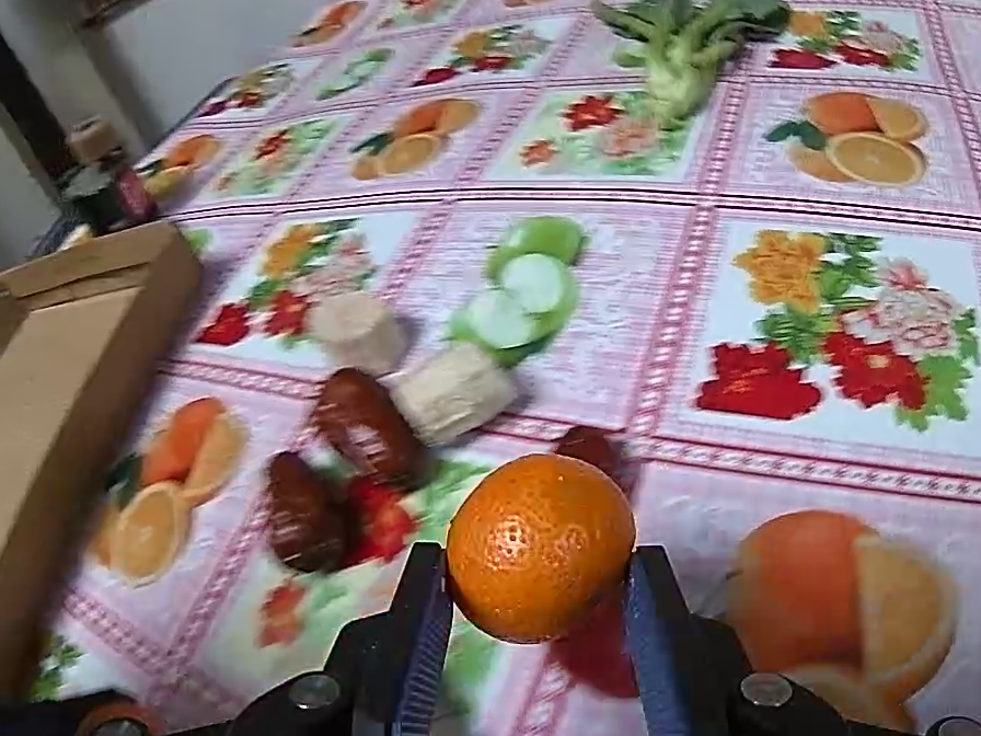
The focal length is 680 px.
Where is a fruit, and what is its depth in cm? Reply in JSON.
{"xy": [543, 538], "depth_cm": 10.8}
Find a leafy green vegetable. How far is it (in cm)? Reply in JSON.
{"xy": [689, 38], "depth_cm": 32.8}
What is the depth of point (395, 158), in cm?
36.5
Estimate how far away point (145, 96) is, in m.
1.80
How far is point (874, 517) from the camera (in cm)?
16.7
